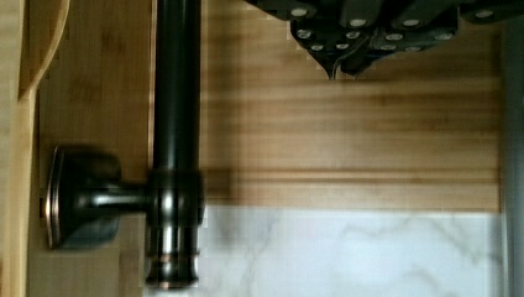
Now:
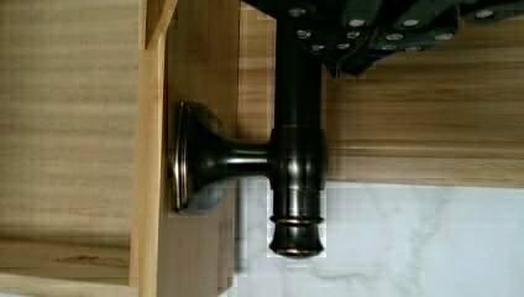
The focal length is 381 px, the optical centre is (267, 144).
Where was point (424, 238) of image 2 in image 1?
[258, 256]
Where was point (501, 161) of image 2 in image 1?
[311, 185]
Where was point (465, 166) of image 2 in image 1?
[282, 190]
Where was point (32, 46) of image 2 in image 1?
out of view
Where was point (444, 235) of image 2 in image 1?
[274, 254]
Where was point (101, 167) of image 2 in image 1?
out of view
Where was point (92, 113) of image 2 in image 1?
out of view
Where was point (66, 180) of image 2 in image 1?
out of view
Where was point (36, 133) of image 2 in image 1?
out of view
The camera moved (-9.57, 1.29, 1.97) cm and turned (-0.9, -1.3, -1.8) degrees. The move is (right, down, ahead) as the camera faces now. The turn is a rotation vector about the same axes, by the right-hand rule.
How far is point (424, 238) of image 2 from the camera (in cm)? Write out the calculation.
Match in image 1: (258, 256)
Lens distortion: small
Corrected for the turn = (258, 256) rotated by (0.9, 1.3, 1.8) degrees = (263, 249)
Disparity in x = 263 - 424 = -161 px
Pixels from centre = 263 - 267 = -4 px
Depth = (focal length × move right - pixels from centre × move ahead) / disparity = (381 × (-9.57) - (-4) × 1.97) / (-161) = (-3646.17 - (-7.88)) / (-161) = -3638.29 / (-161) = 22.6 cm
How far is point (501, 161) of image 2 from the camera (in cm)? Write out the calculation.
Match in image 1: (311, 185)
Lens distortion: small
Corrected for the turn = (311, 185) rotated by (0.9, 1.3, 1.8) degrees = (318, 181)
Disparity in x = 318 - 501 = -183 px
Pixels from centre = 318 - 267 = 51 px
Depth = (focal length × move right - pixels from centre × move ahead) / disparity = (381 × (-9.57) - 51 × 1.97) / (-183) = (-3646.17 - 100.47) / (-183) = -3746.64 / (-183) = 20.5 cm
